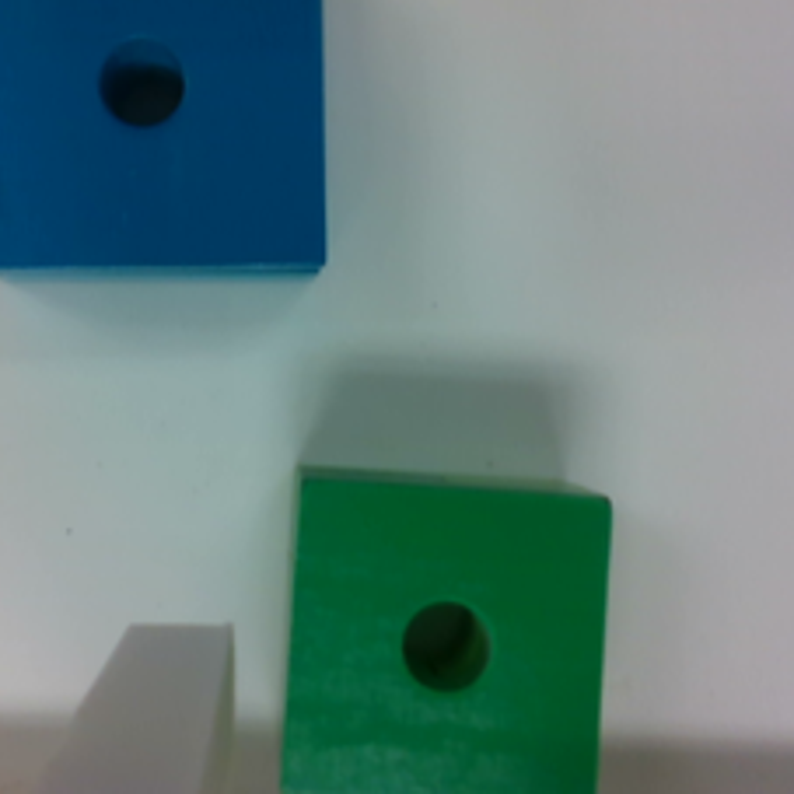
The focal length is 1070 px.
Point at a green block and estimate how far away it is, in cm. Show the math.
Location: (449, 613)
Edge pixels: (290, 631), (598, 647)
Span in pixels = √((598 − 290)² + (647 − 631)²) = 308 px
True span ≈ 5.8 cm
Distance from the camera = focal length × true span / span in pixels = 1070 × 5.8 / 308 = 20.1 cm
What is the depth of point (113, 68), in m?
0.206
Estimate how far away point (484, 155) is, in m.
0.232
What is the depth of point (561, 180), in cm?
23.3
